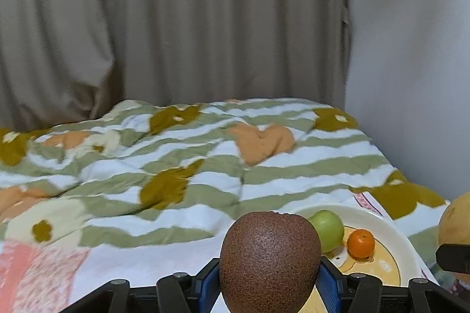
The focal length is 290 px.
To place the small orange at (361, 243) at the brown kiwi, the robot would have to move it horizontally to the left in the image.
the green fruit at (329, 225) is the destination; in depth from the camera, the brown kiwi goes farther
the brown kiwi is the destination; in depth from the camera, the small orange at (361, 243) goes closer
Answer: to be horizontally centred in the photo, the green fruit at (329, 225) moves left.
